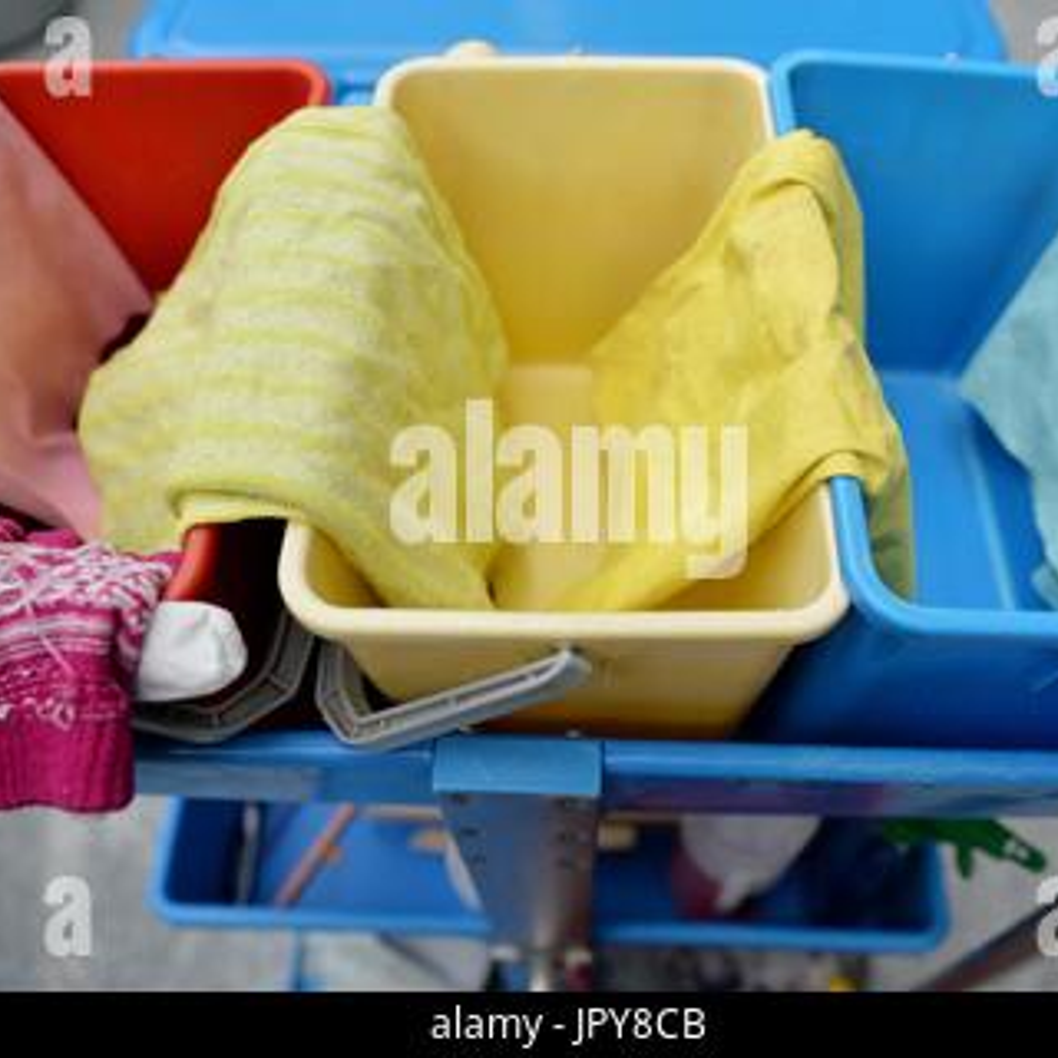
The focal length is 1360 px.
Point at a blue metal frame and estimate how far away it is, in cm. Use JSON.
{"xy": [695, 772], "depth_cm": 48.0}
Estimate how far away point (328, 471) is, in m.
0.447
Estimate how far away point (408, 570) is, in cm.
47.1
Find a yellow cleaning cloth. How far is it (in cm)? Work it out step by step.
Pixel: (305, 358)
Endpoints: (246, 517), (391, 114)
Size in pixels = sqrt((391 - 246)^2 + (517 - 114)^2) = 428 px
Actual size ≈ 15.4 cm
Distance = focal length * actual size / size in pixels = 1360 * 15.4 / 428 = 48.9 cm
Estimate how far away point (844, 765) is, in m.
0.476
